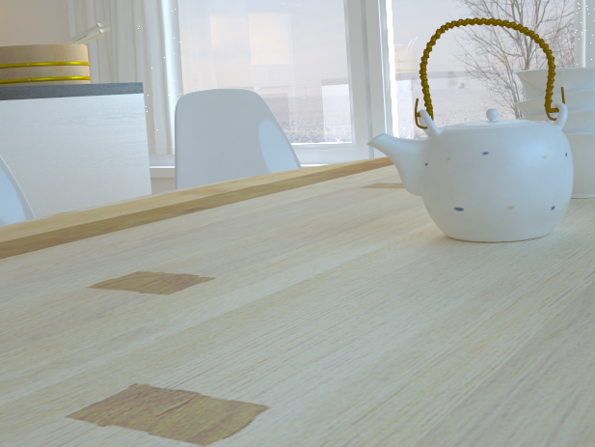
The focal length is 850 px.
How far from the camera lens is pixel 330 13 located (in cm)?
382

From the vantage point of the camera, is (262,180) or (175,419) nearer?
(175,419)

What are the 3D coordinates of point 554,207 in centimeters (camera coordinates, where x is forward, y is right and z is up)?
(78, 24, 2)

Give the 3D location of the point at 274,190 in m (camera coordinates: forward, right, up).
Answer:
(1.34, -0.04, 0.05)

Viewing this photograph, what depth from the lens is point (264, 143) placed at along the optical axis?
7.20 feet

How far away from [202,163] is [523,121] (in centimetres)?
135

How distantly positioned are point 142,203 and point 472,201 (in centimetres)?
65

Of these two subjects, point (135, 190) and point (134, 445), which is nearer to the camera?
point (134, 445)

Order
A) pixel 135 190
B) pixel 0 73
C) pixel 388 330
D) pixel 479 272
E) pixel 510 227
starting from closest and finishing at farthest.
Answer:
pixel 388 330 → pixel 479 272 → pixel 510 227 → pixel 0 73 → pixel 135 190

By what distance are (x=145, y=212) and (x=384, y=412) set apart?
2.69ft

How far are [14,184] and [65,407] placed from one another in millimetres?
1283

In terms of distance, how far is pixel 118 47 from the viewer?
4.24 metres

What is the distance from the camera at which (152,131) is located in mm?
4209

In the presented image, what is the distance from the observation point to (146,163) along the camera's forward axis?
3.03 meters

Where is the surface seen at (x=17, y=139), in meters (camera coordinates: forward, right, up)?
(2.56, -0.84, 0.25)

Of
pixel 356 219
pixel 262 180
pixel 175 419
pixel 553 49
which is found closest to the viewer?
pixel 175 419

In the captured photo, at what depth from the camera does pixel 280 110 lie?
405 cm

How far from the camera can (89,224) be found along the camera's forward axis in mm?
1101

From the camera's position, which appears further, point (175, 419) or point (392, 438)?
point (175, 419)

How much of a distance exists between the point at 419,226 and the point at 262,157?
1.30 m

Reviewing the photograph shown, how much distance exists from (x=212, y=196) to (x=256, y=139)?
2.90 feet

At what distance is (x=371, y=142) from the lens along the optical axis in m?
0.82

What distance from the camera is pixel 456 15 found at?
3.50 meters
